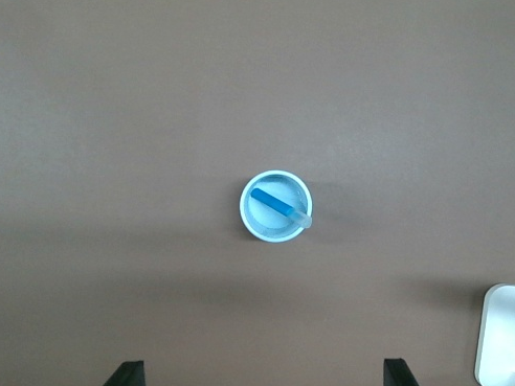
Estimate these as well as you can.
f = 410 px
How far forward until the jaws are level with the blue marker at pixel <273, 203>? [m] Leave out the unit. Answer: 0.390
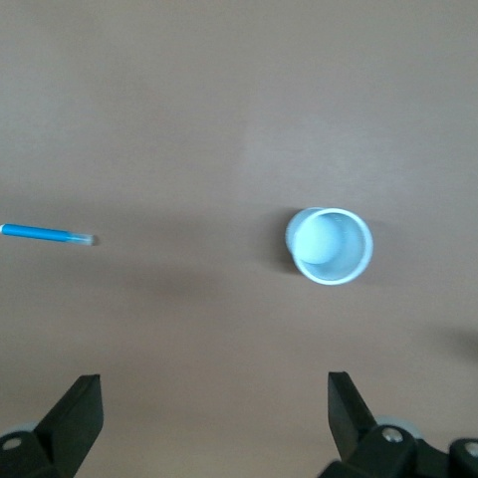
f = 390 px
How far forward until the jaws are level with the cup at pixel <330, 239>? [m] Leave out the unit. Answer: 0.370
